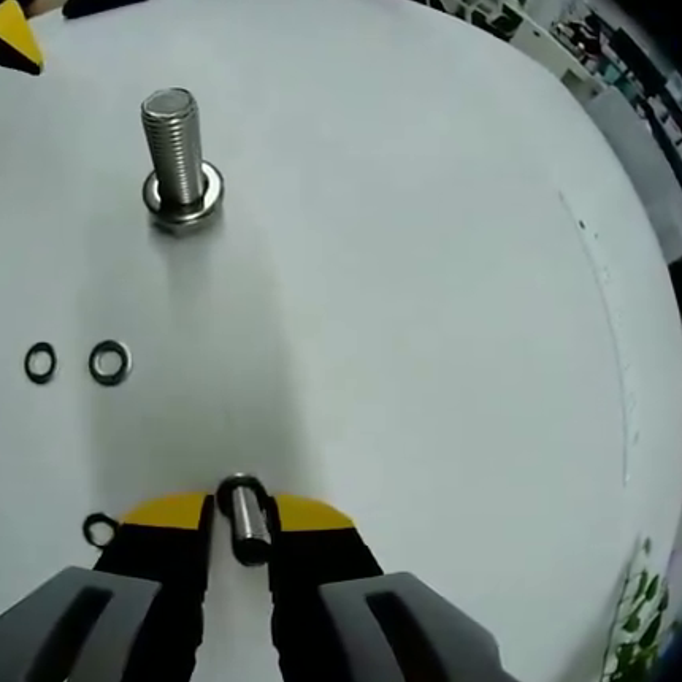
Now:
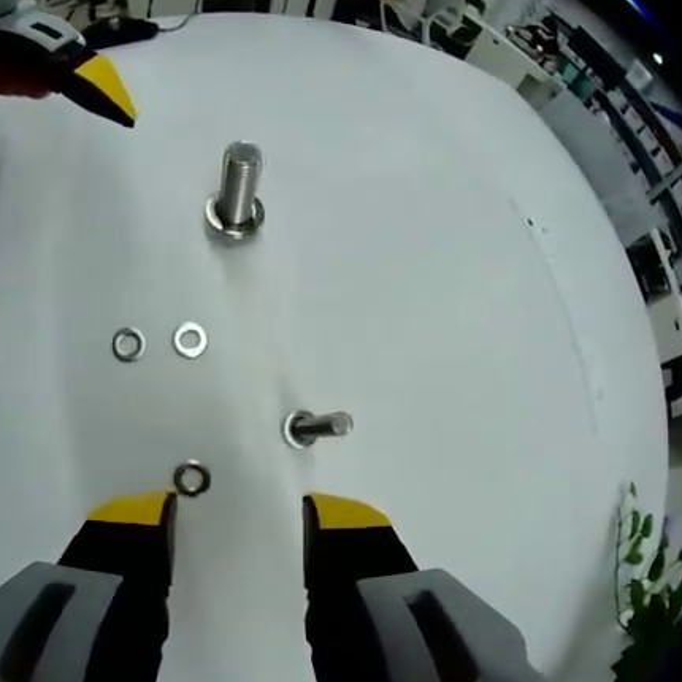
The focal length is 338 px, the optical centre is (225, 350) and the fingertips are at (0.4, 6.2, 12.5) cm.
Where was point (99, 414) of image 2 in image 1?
[8, 440]
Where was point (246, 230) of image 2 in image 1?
[199, 214]
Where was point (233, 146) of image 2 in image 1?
[154, 95]
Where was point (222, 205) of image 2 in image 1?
[161, 181]
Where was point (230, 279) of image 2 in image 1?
[176, 282]
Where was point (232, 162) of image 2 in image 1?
[151, 117]
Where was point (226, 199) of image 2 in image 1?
[162, 170]
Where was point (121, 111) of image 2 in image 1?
[26, 59]
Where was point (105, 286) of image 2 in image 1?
[27, 289]
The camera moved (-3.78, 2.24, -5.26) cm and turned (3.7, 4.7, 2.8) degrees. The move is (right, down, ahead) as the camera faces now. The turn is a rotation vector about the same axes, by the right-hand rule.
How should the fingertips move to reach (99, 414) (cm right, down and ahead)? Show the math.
Same point in image 1: (8, 440)
Lens distortion: too large to triangulate
Depth ≈ 16.9 cm
Right of the camera ≈ -6.8 cm
Down from the camera ≈ 3.4 cm
Offset = (right, down, depth) - fingertips = (-6.8, 3.4, 16.9) - (0.4, 6.2, 12.5) = (-7.2, -2.8, 4.4) cm
Between the fingers? no
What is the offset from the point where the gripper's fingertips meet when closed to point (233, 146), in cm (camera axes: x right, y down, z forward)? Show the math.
Same point in image 1: (154, 95)
Lens distortion: too large to triangulate
Depth ≈ 14.2 cm
Right of the camera ≈ 0.4 cm
Down from the camera ≈ -9.9 cm
Offset = (right, down, depth) - fingertips = (0.4, -9.9, 14.2) - (0.4, 6.2, 12.5) = (0.0, -16.1, 1.7) cm
Between the fingers? no
